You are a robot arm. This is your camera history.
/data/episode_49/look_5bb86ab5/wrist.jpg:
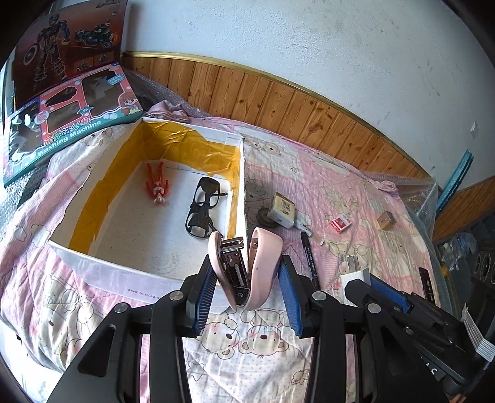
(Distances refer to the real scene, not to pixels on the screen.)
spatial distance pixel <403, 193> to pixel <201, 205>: 1058mm
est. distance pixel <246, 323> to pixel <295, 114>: 673mm
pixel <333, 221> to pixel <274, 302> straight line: 273mm
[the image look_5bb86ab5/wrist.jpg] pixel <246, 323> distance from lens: 252mm
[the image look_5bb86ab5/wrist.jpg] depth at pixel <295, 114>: 630mm
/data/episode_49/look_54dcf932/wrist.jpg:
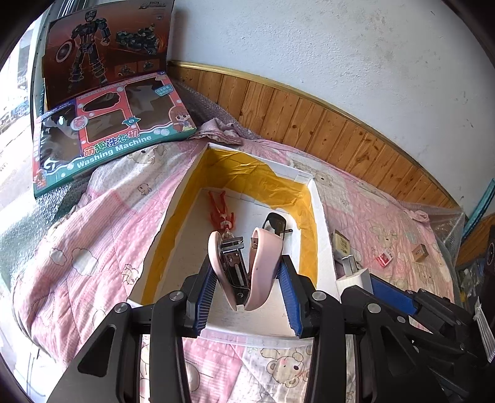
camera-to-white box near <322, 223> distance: 286mm
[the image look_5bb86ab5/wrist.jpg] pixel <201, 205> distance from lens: 354mm
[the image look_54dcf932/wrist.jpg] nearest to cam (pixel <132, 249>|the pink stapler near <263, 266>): The pink stapler near <263, 266>
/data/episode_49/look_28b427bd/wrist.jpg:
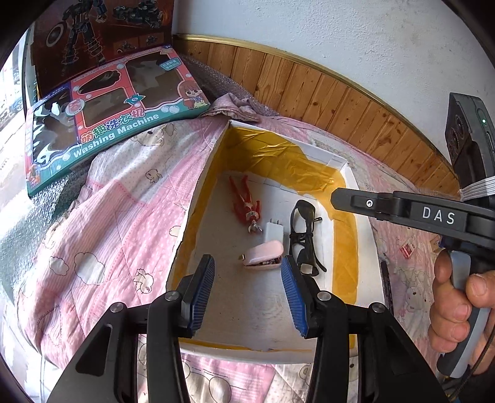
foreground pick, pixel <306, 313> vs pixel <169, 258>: Pixel <306, 313>
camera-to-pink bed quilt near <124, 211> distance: 278mm
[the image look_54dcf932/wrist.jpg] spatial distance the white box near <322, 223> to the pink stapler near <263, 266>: 210mm
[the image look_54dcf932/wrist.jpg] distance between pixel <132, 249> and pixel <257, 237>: 274mm
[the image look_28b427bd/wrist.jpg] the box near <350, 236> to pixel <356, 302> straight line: 102mm
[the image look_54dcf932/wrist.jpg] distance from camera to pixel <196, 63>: 522mm
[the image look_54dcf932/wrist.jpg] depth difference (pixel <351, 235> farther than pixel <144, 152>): 69mm
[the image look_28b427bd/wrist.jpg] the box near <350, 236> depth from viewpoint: 259mm
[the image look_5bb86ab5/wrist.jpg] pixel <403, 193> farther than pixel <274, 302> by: 511mm
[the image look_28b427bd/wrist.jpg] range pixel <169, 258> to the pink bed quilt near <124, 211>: 120mm
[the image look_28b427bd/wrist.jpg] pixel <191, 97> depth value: 395mm
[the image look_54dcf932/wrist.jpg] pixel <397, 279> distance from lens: 392mm
